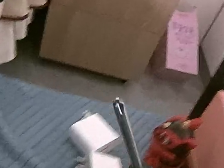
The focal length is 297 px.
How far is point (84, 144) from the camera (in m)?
0.39
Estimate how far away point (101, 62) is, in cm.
108.5
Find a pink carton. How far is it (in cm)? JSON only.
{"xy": [184, 41], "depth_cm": 126.1}
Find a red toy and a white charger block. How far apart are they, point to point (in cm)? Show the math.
Red toy: pixel (171, 152), depth ≈ 39.4 cm
White charger block: pixel (94, 132), depth ≈ 40.3 cm
Offset across the image ≈ 10.8 cm
Depth offset = 40.3 − 39.4 = 0.9 cm
Distance = √(offset across the image² + depth offset²) = √(10.8² + 0.9²) = 10.8 cm
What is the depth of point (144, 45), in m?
1.04
